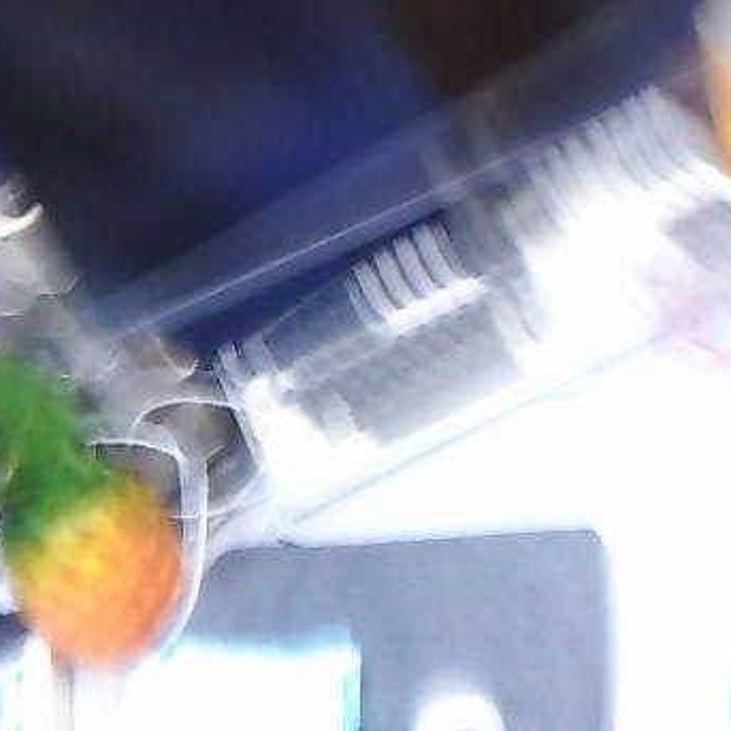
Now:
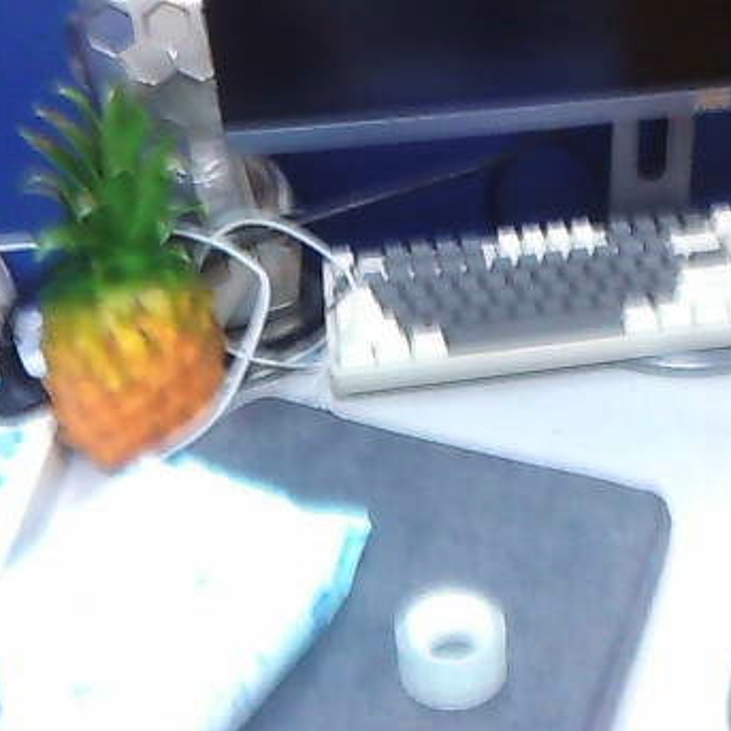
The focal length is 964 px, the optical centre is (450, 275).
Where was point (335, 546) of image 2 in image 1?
[338, 695]
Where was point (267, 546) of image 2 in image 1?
[279, 725]
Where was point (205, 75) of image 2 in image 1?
[70, 284]
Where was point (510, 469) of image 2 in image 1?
[463, 551]
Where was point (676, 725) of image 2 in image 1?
out of view
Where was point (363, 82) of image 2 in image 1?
[216, 246]
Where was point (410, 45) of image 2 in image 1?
[247, 201]
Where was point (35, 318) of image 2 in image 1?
out of view
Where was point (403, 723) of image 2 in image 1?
out of view
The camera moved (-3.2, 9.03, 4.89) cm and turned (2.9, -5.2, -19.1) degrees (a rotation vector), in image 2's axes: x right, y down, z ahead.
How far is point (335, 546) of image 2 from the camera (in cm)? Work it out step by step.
Same point in image 1: (338, 695)
Lens distortion: small
Without the rotation = (338, 695) rotated by (-2.9, 5.2, 19.1) degrees = (283, 701)
Shift in y = 701 - 546 = 155 px
Pixels from centre = 701 - 275 = 426 px
Depth = (focal length * move down - pixels from centre * move ahead) / shift = (964 * 9.03 - 426 * 4.89) / 155 = (8704.92 - 2083.14) / 155 = 6621.78 / 155 = 42.7 cm
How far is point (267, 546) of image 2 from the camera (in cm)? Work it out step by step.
Same point in image 1: (279, 725)
Lens distortion: small
Without the rotation = (279, 725) rotated by (-2.9, 5.2, 19.1) degrees = (218, 708)
Shift in y = 708 - 546 = 162 px
Pixels from centre = 708 - 275 = 433 px
Depth = (focal length * move down - pixels from centre * move ahead) / shift = (964 * 9.03 - 433 * 4.89) / 162 = (8704.92 - 2117.37) / 162 = 6587.55 / 162 = 40.7 cm
